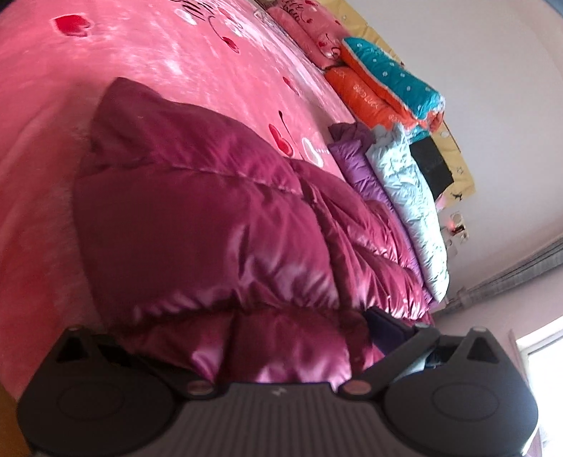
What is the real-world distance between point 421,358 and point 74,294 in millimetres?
126

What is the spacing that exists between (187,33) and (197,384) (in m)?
0.36

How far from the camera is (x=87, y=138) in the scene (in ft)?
0.33

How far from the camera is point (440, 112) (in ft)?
4.11

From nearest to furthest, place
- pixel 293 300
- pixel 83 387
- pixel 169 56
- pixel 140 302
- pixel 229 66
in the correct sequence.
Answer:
pixel 83 387, pixel 140 302, pixel 293 300, pixel 169 56, pixel 229 66

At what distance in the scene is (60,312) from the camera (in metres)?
0.07

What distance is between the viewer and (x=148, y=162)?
9.1 centimetres

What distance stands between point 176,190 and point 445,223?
6.603 ft

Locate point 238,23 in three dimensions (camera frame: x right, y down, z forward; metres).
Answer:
(-0.097, -0.477, 0.476)

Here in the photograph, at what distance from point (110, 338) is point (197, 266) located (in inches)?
1.69

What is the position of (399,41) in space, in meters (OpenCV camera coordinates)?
(0.878, -1.422, 1.494)

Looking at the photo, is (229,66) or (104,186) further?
(229,66)

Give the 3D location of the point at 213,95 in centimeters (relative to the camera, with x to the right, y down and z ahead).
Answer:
(-6.4, -12.8, 22.5)

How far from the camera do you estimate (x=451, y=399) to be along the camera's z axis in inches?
1.78

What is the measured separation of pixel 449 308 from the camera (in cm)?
160.7

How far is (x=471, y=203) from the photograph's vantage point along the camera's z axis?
156.6cm

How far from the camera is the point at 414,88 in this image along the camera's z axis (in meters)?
1.06

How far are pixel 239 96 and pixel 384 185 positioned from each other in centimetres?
34.0

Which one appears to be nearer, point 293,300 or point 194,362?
point 194,362

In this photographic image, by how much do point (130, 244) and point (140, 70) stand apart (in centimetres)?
15.6

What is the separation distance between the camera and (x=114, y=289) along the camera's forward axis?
0.07 m

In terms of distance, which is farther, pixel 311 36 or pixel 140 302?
pixel 311 36

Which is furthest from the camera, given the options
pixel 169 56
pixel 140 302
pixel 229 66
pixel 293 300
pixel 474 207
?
pixel 474 207
